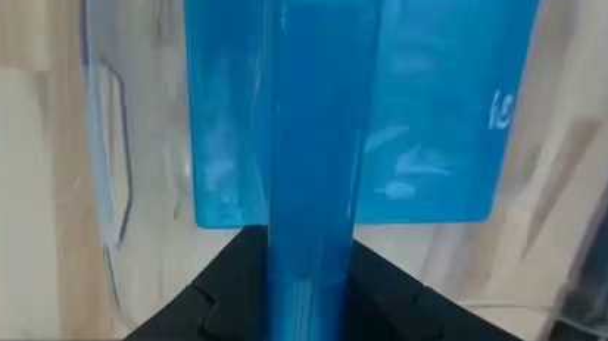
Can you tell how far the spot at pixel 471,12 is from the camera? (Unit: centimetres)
22.3
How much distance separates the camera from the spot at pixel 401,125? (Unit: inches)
9.5
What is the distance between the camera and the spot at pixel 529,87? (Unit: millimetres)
294
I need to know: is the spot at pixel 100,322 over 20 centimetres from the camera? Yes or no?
Yes
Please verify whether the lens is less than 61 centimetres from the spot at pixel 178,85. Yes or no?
Yes
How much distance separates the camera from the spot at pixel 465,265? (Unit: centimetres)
34.2
